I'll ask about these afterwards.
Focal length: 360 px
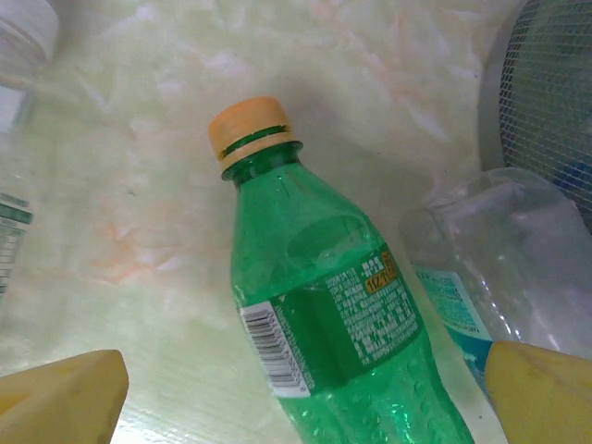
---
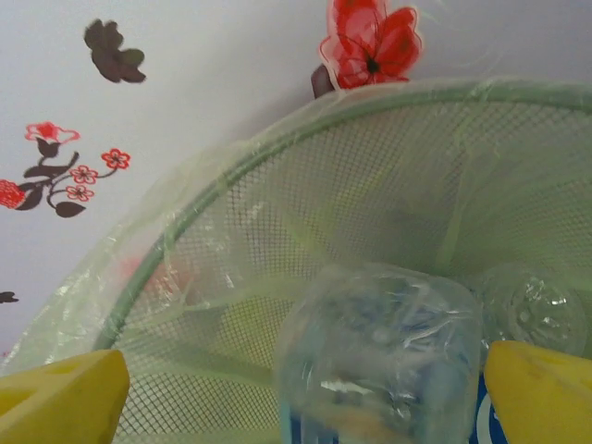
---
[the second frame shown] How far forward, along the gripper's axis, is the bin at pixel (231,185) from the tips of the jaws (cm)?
around 10.7 cm

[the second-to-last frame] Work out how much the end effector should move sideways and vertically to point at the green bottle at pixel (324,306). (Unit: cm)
0.6 cm to the right, 0.6 cm up

